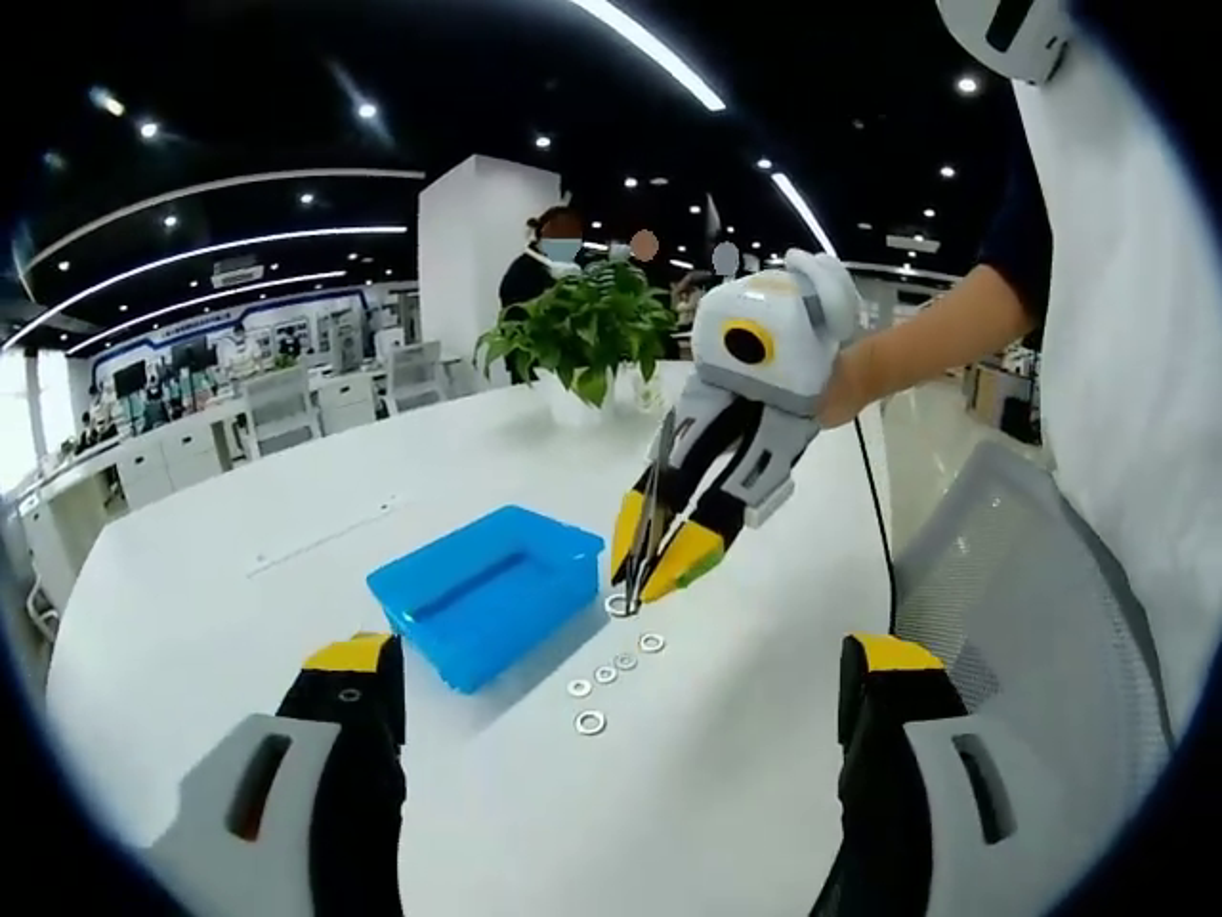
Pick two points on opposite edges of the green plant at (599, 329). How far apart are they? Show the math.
Physical size ~ 35.7 cm
Edges: (512, 377), (665, 294)
Size in the image = sqrt((665 - 512)**2 + (377 - 294)**2) = 174 px
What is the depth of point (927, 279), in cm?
391.2
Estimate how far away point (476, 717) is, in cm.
20.8
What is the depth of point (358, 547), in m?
0.395
